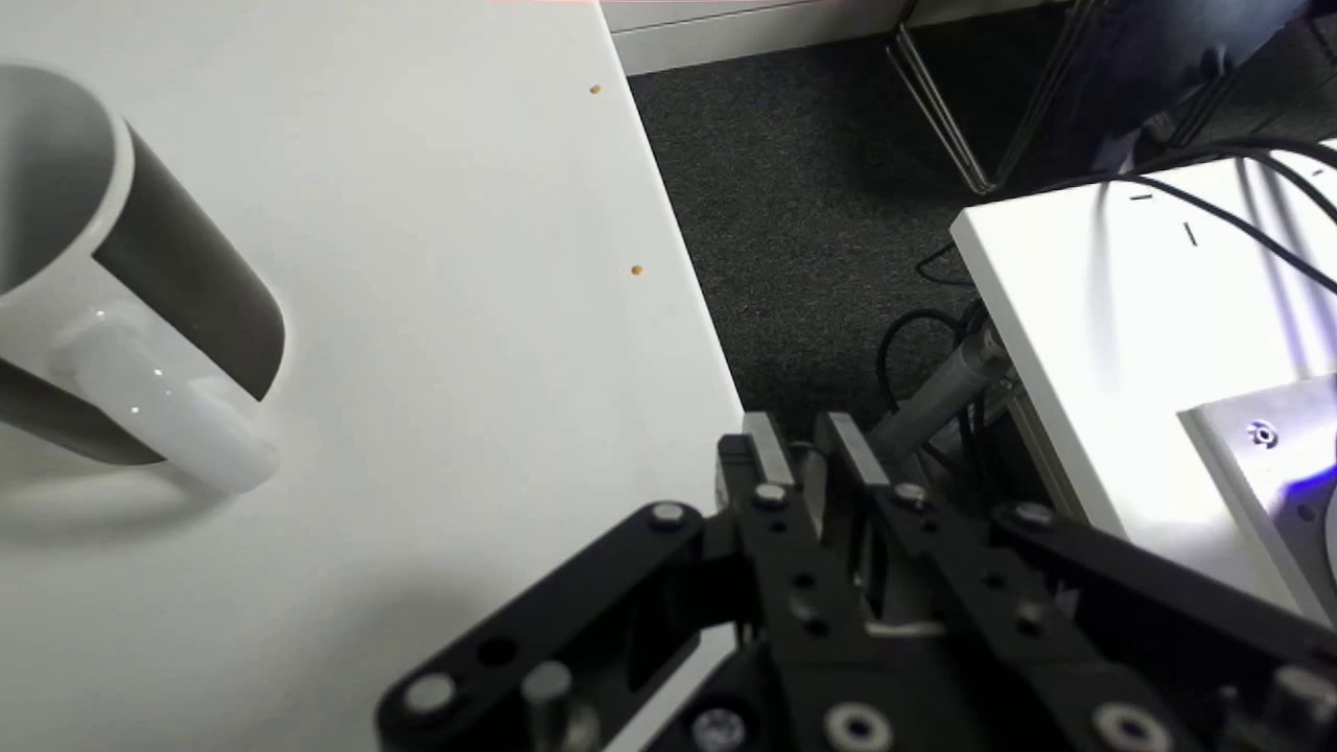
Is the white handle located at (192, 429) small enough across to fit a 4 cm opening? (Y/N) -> Y
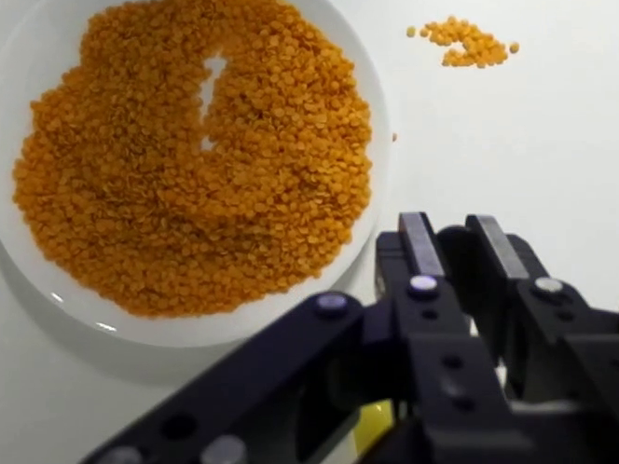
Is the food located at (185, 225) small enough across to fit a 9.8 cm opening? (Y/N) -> N
